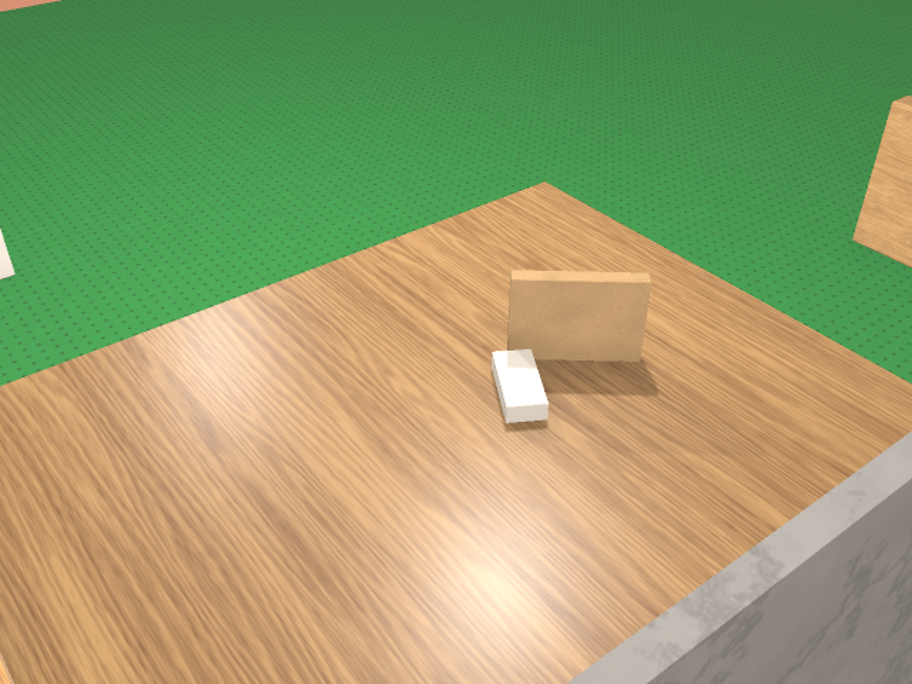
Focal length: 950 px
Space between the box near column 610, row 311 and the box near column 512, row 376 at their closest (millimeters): 11
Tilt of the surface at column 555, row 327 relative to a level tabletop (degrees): 90
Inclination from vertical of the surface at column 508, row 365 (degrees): 90
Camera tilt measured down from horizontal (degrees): 37
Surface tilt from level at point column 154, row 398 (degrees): 0
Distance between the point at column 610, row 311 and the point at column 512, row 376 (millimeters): 147
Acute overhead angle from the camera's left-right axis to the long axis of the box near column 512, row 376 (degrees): 83
